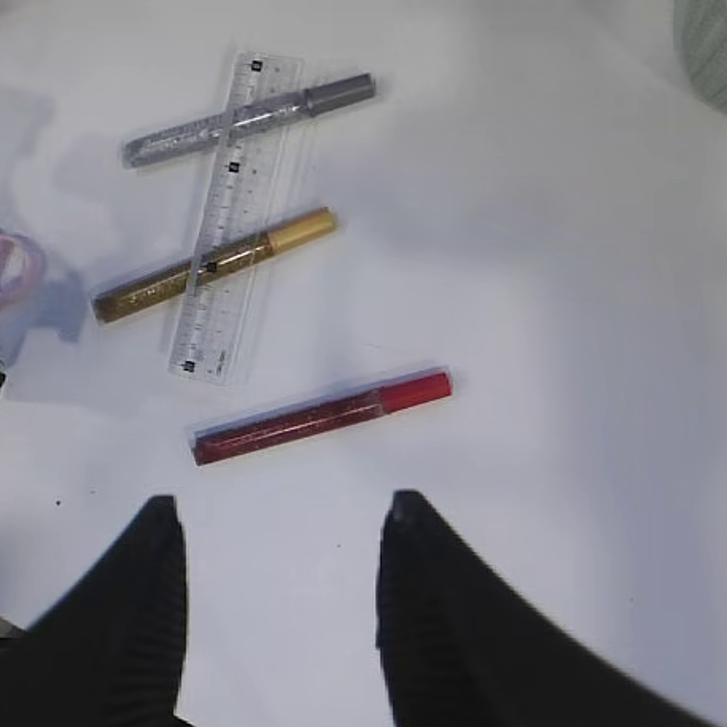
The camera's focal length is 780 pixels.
Query: Determine whether the red glue pen at pixel x=322, y=414 is down or up from the silver glue pen at pixel x=252, y=116 in the image.
Result: down
Query: jaws right of the red glue pen at pixel x=322, y=414?
Result: nope
Query: Comparing the gripper with the gold glue pen at pixel x=210, y=264, is the gripper the one farther to the right?
Result: yep
